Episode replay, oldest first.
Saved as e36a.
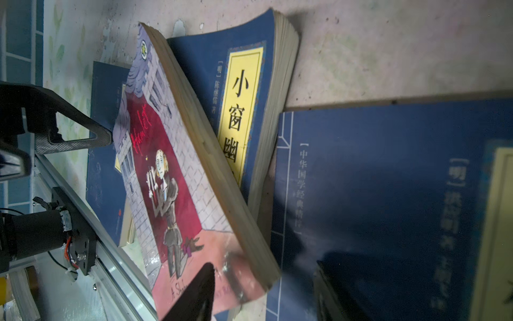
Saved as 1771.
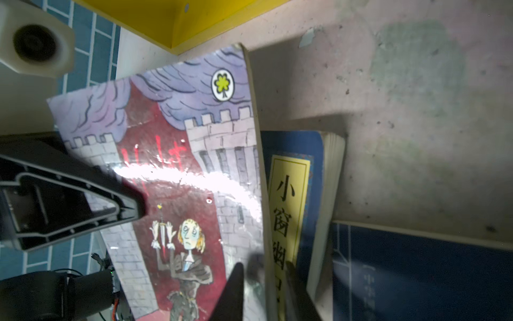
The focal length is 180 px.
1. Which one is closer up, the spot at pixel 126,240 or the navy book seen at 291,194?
The navy book seen at 291,194 is the nearer one.
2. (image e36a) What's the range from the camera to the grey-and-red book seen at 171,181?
About 12.7 cm.
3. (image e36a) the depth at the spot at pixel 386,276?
8.1 cm, roughly.
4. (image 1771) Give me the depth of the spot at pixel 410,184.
About 8.3 cm.
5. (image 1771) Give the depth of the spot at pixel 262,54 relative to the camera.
The spot at pixel 262,54 sits about 14.6 cm away.
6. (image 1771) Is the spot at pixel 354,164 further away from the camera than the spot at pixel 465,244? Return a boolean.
true
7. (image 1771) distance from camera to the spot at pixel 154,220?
Close to 11.4 cm.
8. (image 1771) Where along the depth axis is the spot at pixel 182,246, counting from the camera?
It's about 11.0 cm away.
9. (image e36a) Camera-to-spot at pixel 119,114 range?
About 18.0 cm from the camera.
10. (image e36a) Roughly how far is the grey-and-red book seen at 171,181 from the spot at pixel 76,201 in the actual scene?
That's roughly 32.9 cm.
